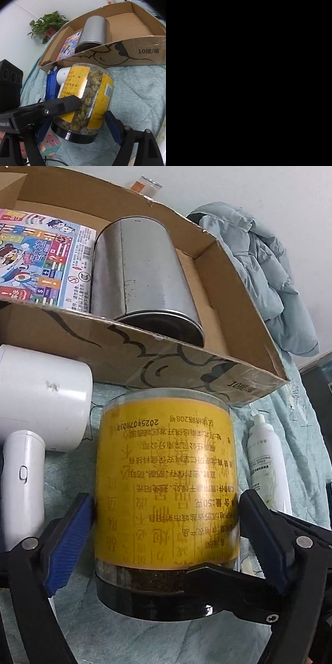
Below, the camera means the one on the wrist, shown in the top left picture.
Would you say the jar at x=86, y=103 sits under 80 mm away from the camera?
No.
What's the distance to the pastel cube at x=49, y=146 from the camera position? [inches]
~5.0 in.
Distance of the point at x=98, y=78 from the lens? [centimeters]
~10.8 cm.
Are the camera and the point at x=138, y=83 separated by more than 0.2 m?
No.
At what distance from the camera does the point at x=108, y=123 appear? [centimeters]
~9.0 cm.
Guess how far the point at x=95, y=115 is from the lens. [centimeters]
~9.8 cm.
